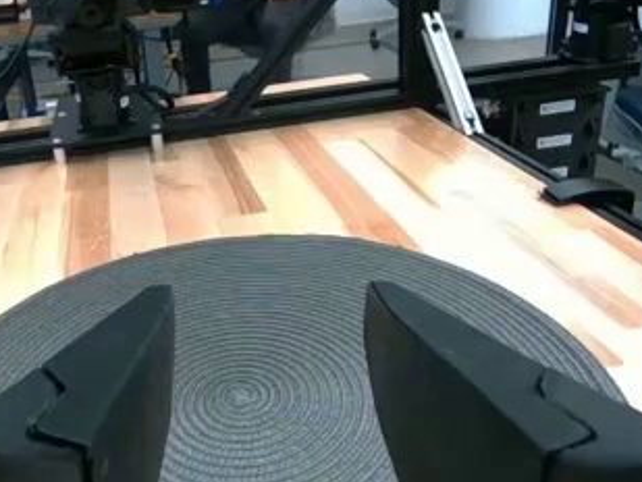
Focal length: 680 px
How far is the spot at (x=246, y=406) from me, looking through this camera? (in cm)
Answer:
34.6
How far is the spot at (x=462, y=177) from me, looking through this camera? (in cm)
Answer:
61.7
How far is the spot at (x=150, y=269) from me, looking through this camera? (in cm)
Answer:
47.2
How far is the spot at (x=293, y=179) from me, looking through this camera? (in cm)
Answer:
62.2
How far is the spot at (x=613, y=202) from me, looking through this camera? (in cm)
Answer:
56.4
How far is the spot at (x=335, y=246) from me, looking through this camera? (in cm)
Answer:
50.1
